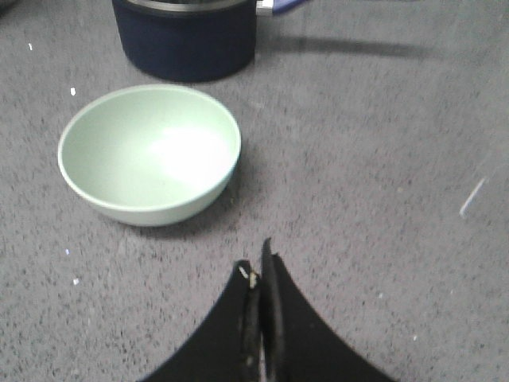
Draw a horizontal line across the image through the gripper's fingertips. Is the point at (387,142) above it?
Yes.
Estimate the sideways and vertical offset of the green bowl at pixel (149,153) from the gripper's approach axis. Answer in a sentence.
The sideways and vertical offset from the gripper's axis to the green bowl at pixel (149,153) is 100 mm left and 31 mm down.
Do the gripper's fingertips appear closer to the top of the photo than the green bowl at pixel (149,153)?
No.
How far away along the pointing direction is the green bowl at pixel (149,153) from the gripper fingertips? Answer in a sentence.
In the gripper's forward direction, the gap from the tips to the green bowl at pixel (149,153) measures 249 mm.
